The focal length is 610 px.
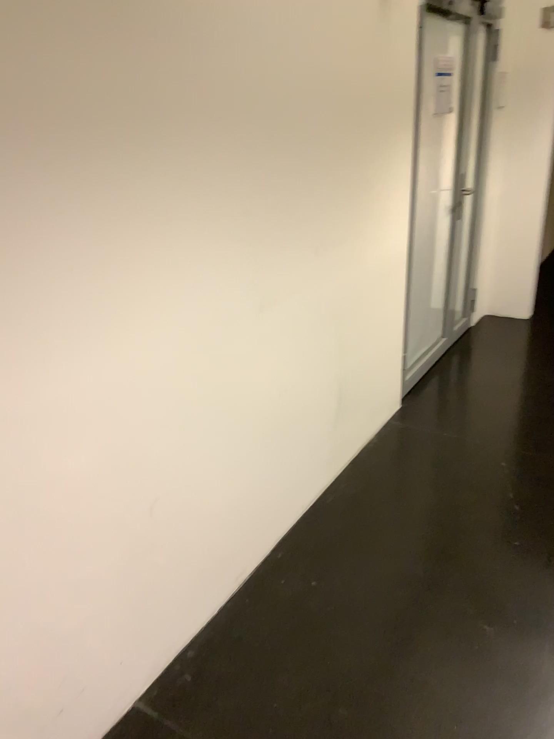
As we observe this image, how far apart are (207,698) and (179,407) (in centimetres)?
85

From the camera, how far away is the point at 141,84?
1.40 metres

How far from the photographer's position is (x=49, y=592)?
4.62 ft

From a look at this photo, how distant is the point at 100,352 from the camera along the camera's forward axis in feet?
4.72

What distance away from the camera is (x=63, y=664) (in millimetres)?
1491

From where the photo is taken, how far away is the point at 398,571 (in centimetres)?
222

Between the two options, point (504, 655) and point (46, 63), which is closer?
point (46, 63)

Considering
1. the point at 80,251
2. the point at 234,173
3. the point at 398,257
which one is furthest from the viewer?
the point at 398,257

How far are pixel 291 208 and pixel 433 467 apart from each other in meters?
1.43

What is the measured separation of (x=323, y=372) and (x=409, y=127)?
4.47 ft

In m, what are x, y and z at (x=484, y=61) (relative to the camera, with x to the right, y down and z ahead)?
(1.41, -2.03, 4.14)

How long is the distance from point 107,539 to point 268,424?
0.81 metres

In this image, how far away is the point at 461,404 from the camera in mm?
3436

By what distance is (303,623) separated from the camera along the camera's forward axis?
2012 mm

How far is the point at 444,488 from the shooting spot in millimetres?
2699

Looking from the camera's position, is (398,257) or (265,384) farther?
(398,257)

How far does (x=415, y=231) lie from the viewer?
11.3 ft

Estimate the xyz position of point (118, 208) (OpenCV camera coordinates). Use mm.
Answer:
(-361, -352, 1408)

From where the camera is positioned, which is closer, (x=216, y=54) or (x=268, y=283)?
(x=216, y=54)

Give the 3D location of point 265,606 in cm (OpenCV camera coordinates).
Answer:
(-3, 83, 209)

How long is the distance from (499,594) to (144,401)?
1.39 m

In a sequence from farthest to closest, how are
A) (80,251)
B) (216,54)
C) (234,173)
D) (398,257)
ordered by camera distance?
(398,257), (234,173), (216,54), (80,251)

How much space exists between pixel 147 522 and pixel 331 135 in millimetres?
1507
